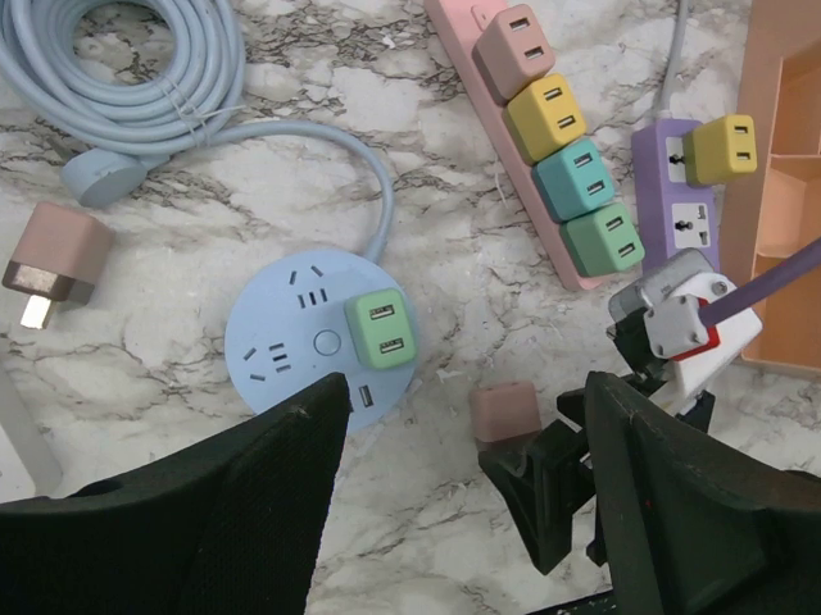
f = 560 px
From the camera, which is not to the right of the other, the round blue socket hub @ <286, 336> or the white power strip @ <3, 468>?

The white power strip

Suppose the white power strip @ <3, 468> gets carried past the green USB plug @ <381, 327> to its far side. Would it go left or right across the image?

Right

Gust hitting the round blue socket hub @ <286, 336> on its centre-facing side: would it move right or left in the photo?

Left

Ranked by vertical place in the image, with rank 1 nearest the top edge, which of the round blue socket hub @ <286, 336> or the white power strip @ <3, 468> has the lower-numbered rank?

The round blue socket hub

